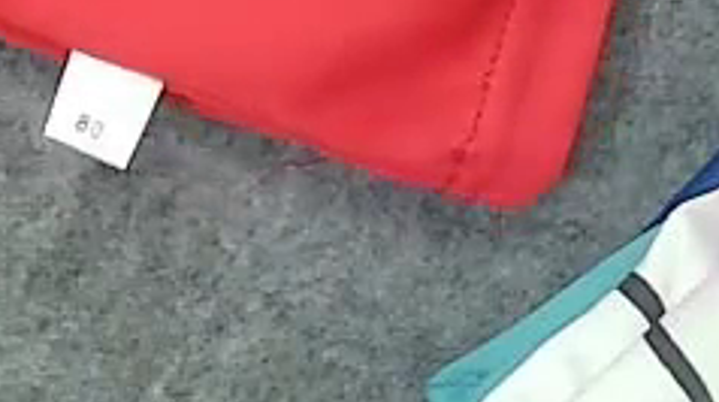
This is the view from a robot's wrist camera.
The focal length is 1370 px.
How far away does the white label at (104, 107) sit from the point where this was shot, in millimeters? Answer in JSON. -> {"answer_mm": 227}
